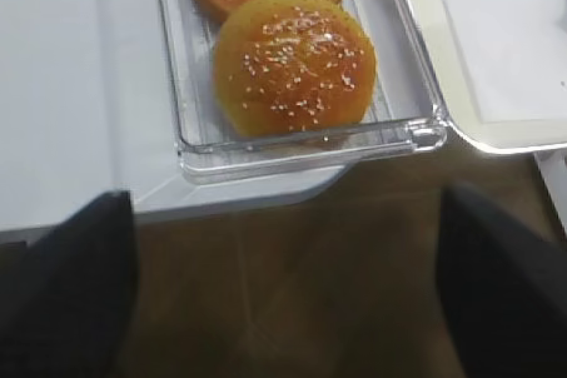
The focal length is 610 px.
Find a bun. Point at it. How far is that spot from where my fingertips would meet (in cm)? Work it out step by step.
Where the fingertips would meet: at (287, 254), depth ≈ 12.1 cm
Bun: at (293, 56), depth ≈ 31.8 cm
Forward = object depth - fingertip depth = 31.8 - 12.1 = 19.7 cm
Right of the fingertips ≈ 0.5 cm
Down from the fingertips ≈ -5.7 cm
Total distance = √(forward² + right² + down²) = √(19.7² + 0.5² + (-5.7)²) = 20.5 cm
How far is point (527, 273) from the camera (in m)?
0.085
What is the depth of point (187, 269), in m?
1.082
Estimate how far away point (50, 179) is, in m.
0.316
